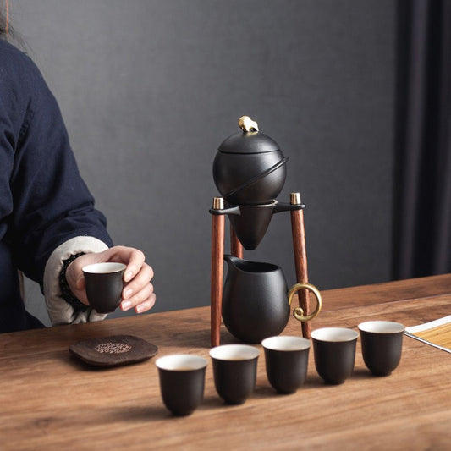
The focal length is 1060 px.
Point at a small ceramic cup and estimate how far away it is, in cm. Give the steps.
Pixel: (182, 382)
Endpoints: (181, 354), (183, 415)
Size in pixels = √((183 − 181)² + (415 − 354)²) = 61 px
True size ≈ 6.1 cm
Distance = focal length × true size / size in pixels = 1060 × 6.1 / 61 = 106.0 cm
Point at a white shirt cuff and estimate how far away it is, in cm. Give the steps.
Pixel: (52, 282)
Endpoints: (62, 323), (74, 237)
Size in pixels = √((74 − 62)² + (323 − 237)²) = 87 px
True size ≈ 12.0 cm
Distance = focal length × true size / size in pixels = 1060 × 12.0 / 87 = 146.2 cm
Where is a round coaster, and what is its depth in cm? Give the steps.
Pixel: (113, 350)
Endpoints: (70, 351), (157, 349)
Size in pixels = √((157 − 70)² + (351 − 349)²) = 87 px
True size ≈ 10.1 cm
Distance = focal length × true size / size in pixels = 1060 × 10.1 / 87 = 123.1 cm
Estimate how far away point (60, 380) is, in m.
1.168
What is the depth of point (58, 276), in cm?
146.6
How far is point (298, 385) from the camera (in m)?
1.113
